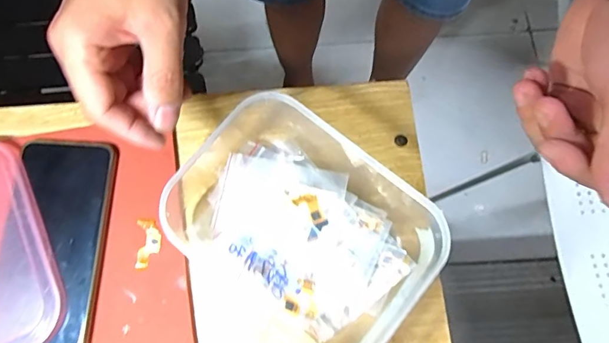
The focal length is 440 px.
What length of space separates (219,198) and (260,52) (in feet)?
2.86

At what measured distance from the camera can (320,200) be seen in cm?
33.9

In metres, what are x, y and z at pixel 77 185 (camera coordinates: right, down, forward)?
(-0.180, 0.011, 0.335)

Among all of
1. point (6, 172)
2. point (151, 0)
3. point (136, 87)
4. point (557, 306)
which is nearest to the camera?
point (151, 0)

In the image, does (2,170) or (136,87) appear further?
(2,170)

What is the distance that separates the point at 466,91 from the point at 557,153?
1.04 m

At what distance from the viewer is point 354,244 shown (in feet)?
1.11

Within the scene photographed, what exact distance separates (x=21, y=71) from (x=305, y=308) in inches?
25.08

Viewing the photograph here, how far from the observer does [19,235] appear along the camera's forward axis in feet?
1.02

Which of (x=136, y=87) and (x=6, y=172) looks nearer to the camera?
(x=136, y=87)

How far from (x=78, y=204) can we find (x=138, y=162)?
0.06 metres

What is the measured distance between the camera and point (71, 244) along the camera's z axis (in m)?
0.32

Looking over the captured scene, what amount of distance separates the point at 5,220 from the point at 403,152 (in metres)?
0.32

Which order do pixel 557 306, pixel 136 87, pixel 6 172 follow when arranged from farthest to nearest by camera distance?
pixel 557 306, pixel 6 172, pixel 136 87

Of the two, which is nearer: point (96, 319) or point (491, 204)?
point (96, 319)

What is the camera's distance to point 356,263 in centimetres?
33.5

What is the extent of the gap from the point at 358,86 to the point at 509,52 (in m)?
1.01

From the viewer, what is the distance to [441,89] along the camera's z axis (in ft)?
4.05

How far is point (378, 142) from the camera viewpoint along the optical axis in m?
0.39

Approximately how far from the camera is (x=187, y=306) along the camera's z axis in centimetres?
32.9

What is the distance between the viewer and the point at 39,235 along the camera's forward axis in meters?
0.31

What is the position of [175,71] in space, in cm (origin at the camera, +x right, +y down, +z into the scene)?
(-7.6, -5.9, 25.6)

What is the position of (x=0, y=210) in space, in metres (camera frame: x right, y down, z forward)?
(-0.235, 0.030, 0.320)
